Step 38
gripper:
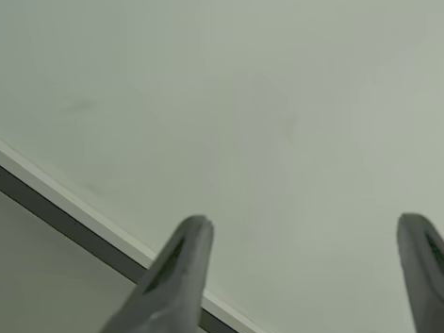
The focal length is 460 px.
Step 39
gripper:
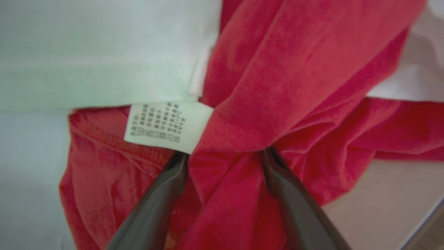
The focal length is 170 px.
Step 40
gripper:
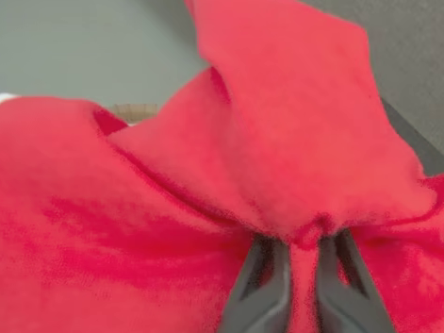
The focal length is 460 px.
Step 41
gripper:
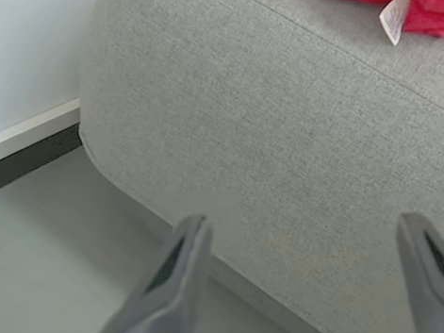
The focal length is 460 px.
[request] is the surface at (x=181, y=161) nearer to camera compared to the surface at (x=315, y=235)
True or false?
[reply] False
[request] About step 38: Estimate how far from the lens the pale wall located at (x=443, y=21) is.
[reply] 0.489 metres
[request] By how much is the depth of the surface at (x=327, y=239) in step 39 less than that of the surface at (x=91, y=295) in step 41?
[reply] 0.442 metres
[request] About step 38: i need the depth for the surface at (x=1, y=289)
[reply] 0.616 metres
